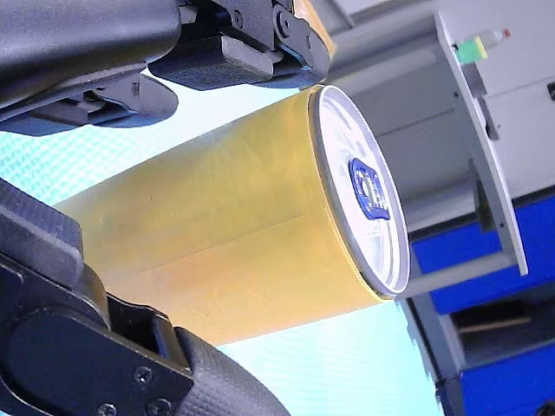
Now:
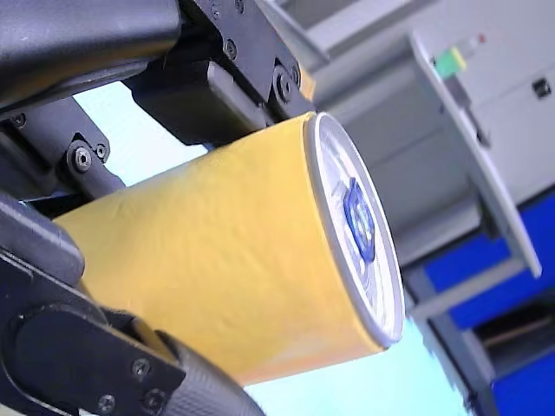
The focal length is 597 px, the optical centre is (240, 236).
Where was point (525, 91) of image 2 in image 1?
[538, 91]
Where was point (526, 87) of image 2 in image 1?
[541, 87]
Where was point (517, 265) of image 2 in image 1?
[505, 260]
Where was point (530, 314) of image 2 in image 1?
[510, 310]
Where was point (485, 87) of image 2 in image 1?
[501, 81]
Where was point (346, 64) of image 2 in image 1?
[368, 33]
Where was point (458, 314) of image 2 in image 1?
[439, 297]
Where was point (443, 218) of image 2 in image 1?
[439, 199]
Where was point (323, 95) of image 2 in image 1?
[339, 58]
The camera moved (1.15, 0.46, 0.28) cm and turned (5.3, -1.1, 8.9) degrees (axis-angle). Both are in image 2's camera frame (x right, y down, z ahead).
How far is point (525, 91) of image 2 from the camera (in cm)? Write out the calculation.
In image 1: (538, 91)
Lens distortion: too large to triangulate
Estimated depth ≈ 215.2 cm
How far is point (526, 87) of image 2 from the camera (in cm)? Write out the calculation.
In image 1: (541, 87)
Lens distortion: too large to triangulate
Estimated depth ≈ 214.1 cm
